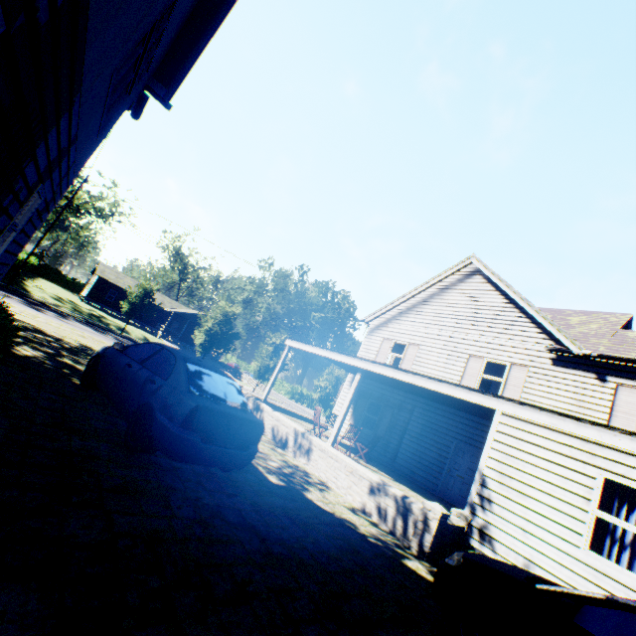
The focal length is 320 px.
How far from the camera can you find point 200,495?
4.60 metres

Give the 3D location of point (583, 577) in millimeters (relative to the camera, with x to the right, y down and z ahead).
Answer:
(4901, 4791, 5863)

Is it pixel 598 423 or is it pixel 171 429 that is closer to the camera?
pixel 171 429

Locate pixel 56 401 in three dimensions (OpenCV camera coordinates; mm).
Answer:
(-4497, 1442, 5461)

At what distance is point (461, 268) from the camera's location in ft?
55.7

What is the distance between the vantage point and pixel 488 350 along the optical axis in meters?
14.0

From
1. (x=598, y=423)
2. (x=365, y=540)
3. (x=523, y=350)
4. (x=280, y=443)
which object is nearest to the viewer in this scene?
(x=365, y=540)

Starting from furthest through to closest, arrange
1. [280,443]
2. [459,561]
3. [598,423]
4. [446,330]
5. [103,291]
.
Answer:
1. [103,291]
2. [446,330]
3. [280,443]
4. [598,423]
5. [459,561]

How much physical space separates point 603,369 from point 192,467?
1336cm

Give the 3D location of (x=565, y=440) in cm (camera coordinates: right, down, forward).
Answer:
(542, 268, 695)

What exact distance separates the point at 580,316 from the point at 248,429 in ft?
58.4

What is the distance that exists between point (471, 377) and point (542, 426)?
6.80m

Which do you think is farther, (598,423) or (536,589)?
(598,423)

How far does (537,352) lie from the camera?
41.7ft

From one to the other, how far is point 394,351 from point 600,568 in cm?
1547

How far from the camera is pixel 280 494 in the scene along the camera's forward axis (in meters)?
6.17

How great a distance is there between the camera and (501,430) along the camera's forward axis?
309 inches

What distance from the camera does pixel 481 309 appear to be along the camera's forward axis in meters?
15.2

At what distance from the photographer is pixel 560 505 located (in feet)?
21.4

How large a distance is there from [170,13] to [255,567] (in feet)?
28.1

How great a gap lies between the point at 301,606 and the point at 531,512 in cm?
599

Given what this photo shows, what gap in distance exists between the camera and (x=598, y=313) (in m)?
16.1

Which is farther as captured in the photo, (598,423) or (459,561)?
(598,423)
